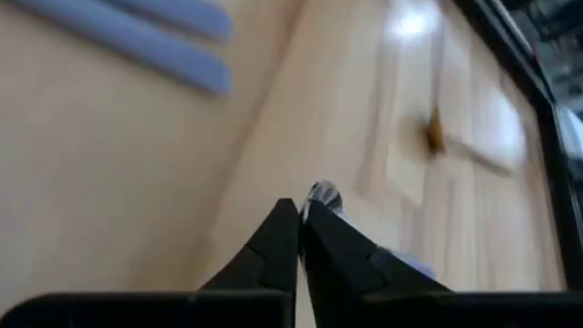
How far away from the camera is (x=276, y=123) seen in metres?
0.183

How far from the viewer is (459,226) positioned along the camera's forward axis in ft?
0.912

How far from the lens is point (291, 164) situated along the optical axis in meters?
0.182

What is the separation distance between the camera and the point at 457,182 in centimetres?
29.9

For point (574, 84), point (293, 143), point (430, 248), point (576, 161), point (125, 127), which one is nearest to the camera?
point (125, 127)

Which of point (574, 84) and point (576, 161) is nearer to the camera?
point (576, 161)

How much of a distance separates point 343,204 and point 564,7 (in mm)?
4850

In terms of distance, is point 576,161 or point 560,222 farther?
point 576,161

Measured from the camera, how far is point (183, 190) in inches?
5.50

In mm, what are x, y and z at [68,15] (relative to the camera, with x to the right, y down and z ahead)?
(-78, -52, 123)

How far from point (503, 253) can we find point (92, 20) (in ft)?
1.089

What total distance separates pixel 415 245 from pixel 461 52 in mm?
259

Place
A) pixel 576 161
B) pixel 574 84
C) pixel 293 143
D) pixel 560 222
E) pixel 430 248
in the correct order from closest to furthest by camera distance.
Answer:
pixel 293 143
pixel 430 248
pixel 560 222
pixel 576 161
pixel 574 84

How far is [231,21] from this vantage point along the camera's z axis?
182mm

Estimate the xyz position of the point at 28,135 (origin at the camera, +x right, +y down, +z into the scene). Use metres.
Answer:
(-0.082, -0.009, 0.109)

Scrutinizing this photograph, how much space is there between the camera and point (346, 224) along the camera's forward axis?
0.089 m

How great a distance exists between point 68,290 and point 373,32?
0.254m

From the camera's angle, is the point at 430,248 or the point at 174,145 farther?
the point at 430,248

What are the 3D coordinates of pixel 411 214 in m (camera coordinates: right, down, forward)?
(0.075, 0.032, 0.240)

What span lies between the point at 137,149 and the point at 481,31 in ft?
1.521

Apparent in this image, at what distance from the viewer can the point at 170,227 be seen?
0.434 ft

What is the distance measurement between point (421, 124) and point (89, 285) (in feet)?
0.810

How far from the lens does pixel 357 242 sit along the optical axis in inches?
3.07
